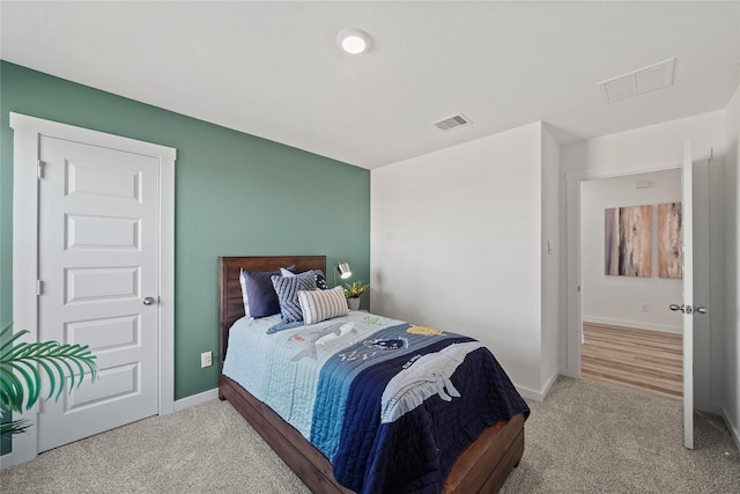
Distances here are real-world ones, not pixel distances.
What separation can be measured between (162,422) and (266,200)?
2.06m

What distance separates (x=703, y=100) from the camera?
7.55 feet

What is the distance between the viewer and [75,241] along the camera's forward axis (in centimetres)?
212

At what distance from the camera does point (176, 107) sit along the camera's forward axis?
8.13 ft

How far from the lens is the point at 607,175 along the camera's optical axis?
3.03m

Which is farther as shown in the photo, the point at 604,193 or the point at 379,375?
the point at 604,193

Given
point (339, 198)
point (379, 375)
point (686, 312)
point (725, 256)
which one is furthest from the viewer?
point (339, 198)

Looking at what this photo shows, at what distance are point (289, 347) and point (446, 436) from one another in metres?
1.08

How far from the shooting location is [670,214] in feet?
15.3

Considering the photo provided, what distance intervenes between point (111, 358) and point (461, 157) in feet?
11.6

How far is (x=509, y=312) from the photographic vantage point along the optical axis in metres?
2.92

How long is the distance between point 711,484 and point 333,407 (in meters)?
2.21

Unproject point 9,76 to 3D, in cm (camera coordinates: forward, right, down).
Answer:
(191, -225, -106)

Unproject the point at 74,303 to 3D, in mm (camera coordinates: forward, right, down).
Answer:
(2113, -2038, 391)

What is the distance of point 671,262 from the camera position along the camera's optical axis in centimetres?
470

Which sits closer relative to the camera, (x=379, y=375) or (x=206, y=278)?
(x=379, y=375)

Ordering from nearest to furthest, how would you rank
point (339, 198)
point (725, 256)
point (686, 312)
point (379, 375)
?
point (379, 375) → point (686, 312) → point (725, 256) → point (339, 198)

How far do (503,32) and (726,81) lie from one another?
68.2 inches

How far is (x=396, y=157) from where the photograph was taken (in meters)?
3.79

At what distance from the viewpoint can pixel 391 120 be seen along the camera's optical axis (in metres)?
2.74

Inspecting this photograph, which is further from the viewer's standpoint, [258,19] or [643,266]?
[643,266]

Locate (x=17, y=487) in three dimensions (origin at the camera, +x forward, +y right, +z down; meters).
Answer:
(1.71, -1.97, 1.34)

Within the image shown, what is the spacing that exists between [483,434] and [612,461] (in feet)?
3.33
